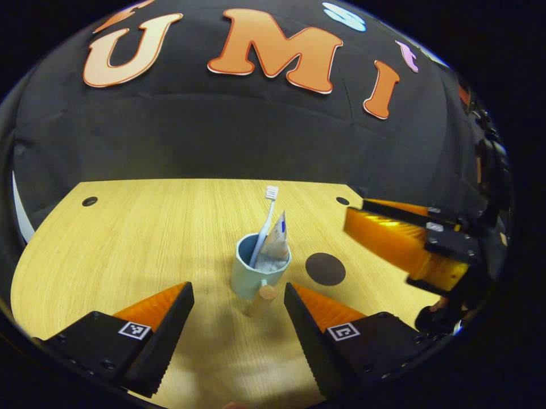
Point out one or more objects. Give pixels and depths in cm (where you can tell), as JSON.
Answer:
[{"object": "toothbrush", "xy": [267, 218]}, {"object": "pale blue cup", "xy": [253, 272], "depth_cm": 20.2}, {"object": "wooden worktop", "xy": [115, 250], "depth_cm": 26.2}, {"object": "toothpaste tube", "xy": [274, 244]}, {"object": "dark round coaster", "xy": [325, 268], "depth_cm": 36.0}]

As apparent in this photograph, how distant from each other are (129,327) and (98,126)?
2.059 ft

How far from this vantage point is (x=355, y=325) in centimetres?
7.1

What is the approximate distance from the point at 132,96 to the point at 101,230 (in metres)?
0.434

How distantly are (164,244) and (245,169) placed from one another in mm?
384

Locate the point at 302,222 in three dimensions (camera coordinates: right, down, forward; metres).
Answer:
(0.081, 0.056, 0.490)

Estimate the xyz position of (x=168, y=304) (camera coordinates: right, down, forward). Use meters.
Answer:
(-0.070, 0.081, 0.094)

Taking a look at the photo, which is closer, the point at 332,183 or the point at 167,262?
the point at 167,262

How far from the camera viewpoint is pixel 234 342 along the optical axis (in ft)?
0.619

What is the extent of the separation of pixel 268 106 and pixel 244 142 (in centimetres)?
14.9

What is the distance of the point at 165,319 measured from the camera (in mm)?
74

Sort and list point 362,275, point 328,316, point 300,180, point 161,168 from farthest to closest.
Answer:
point 300,180, point 161,168, point 362,275, point 328,316

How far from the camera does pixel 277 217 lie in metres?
0.489

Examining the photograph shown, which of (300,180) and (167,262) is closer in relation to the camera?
(167,262)

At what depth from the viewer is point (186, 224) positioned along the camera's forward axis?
392 millimetres

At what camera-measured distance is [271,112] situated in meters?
0.487

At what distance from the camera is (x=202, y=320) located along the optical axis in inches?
8.27

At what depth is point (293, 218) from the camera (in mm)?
500
